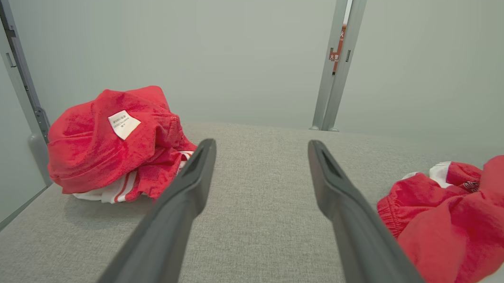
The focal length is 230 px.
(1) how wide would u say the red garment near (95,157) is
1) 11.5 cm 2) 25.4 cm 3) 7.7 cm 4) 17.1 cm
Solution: 4
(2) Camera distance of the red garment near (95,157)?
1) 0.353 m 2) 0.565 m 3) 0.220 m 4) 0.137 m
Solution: 3
